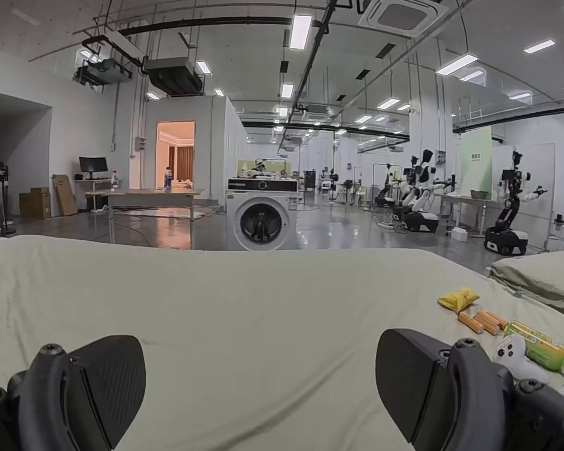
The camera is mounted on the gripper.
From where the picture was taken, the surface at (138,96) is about 19ft away.
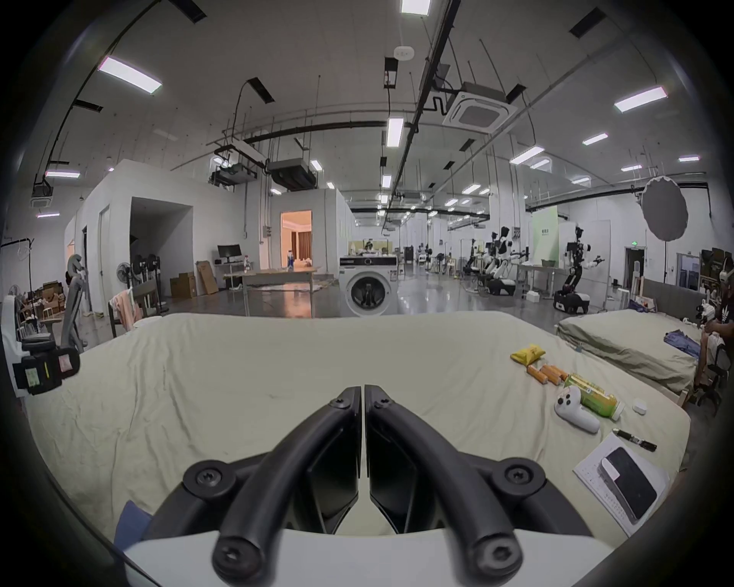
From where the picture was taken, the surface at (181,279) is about 14ft away.
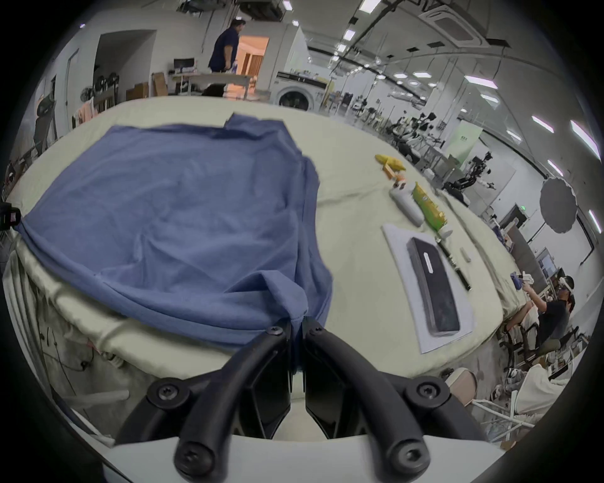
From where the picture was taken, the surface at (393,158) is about 2ft away.
